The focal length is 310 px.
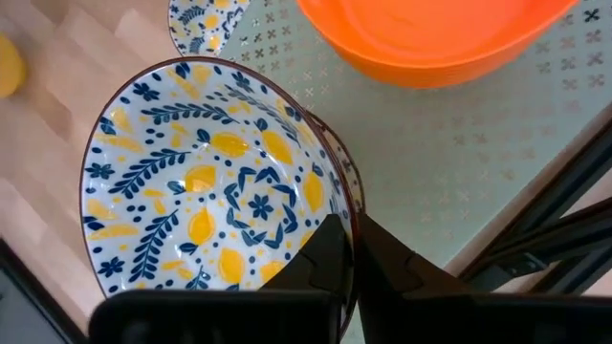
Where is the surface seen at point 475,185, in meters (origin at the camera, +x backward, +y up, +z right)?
(-0.188, -0.006, 0.102)

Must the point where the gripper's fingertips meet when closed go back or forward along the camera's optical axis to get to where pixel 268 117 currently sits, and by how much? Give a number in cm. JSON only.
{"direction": "forward", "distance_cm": 2.4}

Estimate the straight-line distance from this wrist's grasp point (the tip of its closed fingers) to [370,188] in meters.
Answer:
0.10

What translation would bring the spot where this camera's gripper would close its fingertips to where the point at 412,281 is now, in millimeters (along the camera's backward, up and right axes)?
(47, -2, 11)

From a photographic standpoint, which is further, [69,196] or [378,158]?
[69,196]

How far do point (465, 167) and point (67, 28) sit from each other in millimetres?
587

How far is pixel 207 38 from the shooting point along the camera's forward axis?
372mm

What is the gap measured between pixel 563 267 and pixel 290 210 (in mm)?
290

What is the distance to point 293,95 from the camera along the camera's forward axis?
0.22 m

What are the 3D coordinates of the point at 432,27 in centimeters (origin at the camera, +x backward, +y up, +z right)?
(-14.9, 7.2, 6.0)

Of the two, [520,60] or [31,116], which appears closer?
[520,60]

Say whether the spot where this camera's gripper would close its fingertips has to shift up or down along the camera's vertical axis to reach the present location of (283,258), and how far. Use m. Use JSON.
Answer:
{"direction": "down", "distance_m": 0.021}

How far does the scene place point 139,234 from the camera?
156mm

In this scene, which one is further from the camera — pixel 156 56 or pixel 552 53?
pixel 156 56

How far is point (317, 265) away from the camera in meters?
0.07

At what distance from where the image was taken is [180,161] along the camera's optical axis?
16.1 centimetres

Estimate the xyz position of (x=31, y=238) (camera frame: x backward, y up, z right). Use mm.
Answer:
(-529, -109, -480)

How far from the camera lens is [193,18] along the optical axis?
363mm

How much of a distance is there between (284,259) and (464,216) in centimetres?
11.6

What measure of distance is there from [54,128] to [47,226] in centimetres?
16.6

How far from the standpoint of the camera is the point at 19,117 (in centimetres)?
51.7

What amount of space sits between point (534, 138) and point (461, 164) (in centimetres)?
4.1

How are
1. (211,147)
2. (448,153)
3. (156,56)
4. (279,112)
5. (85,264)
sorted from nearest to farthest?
(279,112) < (211,147) < (448,153) < (156,56) < (85,264)

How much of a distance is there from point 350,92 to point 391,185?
6.8 cm

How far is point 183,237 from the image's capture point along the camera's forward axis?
0.16 metres

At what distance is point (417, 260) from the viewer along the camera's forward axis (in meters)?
0.07

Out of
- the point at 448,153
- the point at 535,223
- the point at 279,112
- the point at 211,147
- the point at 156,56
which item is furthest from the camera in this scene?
the point at 156,56
